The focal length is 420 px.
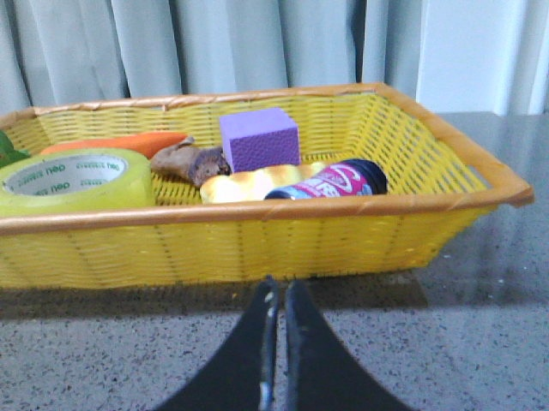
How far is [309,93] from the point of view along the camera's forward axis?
45.3 centimetres

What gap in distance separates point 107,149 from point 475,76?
518 mm

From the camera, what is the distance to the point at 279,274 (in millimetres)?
255

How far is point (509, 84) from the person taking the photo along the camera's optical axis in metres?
0.598

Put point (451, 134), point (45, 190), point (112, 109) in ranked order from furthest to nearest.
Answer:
1. point (112, 109)
2. point (45, 190)
3. point (451, 134)

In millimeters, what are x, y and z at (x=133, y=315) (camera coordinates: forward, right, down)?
(247, -84, 70)

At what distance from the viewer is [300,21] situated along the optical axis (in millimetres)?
602

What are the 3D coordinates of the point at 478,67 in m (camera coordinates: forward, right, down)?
(0.606, 0.286, -0.185)

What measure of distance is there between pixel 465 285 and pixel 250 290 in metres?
0.132

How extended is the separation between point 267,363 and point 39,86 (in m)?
0.718

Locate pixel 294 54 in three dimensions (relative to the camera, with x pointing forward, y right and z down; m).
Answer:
(0.623, 0.025, -0.211)

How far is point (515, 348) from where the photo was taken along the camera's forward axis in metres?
0.213

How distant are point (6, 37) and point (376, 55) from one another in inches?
21.15

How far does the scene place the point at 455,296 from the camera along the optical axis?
9.88 inches

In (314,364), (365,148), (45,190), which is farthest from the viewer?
(365,148)

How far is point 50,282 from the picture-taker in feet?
0.856

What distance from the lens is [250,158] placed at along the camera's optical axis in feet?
1.170

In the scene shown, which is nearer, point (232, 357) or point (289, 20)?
point (232, 357)

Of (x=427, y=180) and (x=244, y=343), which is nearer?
(x=244, y=343)

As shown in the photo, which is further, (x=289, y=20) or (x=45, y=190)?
(x=289, y=20)

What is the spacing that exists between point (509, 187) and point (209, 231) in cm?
14.9

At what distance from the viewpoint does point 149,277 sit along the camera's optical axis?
0.253m

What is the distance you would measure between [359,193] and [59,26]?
51.6cm
